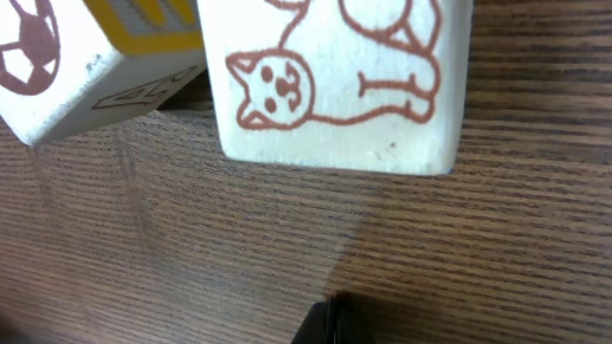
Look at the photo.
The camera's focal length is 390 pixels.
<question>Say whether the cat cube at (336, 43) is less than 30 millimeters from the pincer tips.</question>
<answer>no</answer>
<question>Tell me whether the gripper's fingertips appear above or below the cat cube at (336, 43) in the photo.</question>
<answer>below</answer>
